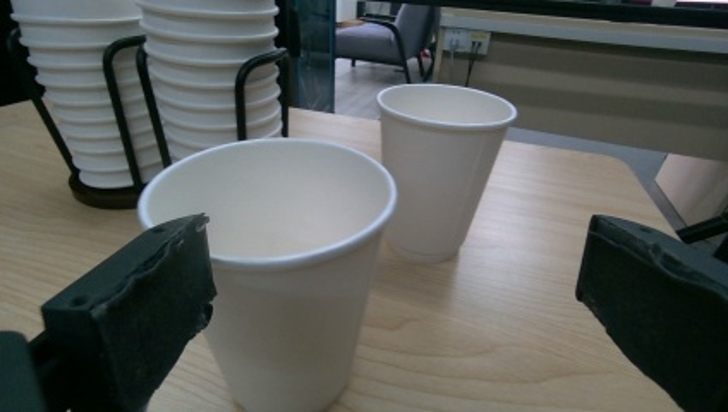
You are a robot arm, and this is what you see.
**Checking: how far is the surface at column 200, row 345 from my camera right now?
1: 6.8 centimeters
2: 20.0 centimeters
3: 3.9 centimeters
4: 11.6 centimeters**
2

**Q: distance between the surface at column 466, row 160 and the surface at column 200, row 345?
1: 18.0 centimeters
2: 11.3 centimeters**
1

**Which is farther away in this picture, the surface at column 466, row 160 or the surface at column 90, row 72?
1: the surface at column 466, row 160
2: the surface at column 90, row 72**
2

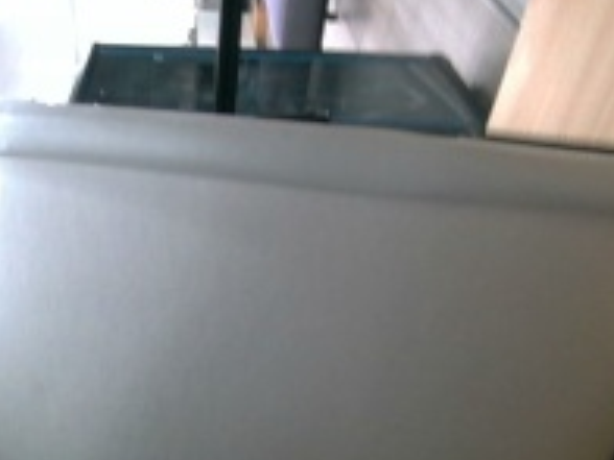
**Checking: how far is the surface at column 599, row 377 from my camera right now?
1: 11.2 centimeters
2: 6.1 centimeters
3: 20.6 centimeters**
2

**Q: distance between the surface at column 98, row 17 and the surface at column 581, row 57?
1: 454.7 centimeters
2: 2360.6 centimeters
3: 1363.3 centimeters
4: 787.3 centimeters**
1

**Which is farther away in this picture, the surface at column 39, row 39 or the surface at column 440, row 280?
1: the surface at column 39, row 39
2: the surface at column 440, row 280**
1

